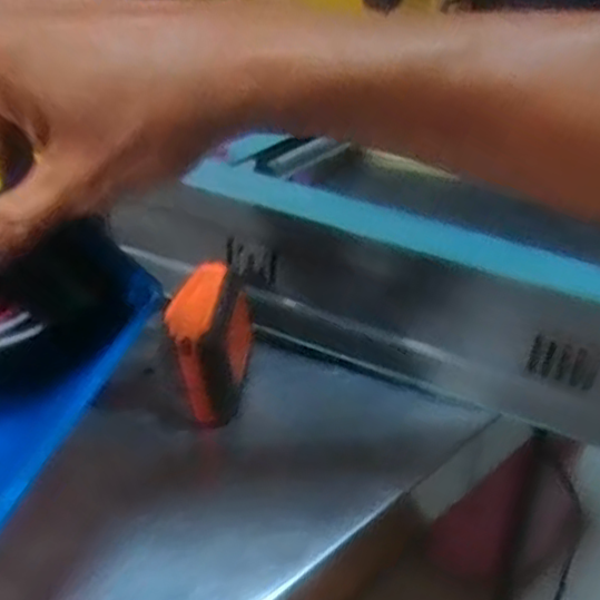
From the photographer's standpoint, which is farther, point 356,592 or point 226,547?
point 356,592

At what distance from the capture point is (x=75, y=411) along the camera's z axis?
328mm

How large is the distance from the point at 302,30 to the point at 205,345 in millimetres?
203

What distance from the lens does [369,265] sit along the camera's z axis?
0.455 m

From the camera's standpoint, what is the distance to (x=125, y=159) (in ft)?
0.894

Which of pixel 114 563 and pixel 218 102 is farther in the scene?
pixel 114 563

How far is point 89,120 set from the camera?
0.264 metres

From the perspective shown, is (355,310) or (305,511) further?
(355,310)

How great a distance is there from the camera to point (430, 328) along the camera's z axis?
455mm

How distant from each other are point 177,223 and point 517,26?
28.6cm

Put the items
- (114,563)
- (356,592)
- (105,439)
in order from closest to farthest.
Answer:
1. (114,563)
2. (105,439)
3. (356,592)

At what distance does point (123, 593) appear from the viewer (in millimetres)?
369

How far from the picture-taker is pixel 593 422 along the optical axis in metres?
0.417

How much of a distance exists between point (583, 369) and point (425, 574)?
2.788ft

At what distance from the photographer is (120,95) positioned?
0.261 m

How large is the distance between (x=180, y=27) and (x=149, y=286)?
11.0cm

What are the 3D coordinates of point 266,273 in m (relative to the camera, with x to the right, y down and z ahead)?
(-0.021, -0.016, 0.493)

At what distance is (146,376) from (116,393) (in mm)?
20

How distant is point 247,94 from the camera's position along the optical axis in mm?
266

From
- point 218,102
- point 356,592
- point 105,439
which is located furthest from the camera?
point 356,592

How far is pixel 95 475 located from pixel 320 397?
0.142m

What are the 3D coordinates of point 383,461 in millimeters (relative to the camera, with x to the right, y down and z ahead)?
(49, 94, 430)

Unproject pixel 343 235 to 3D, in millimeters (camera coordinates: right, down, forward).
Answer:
(26, -37, 451)
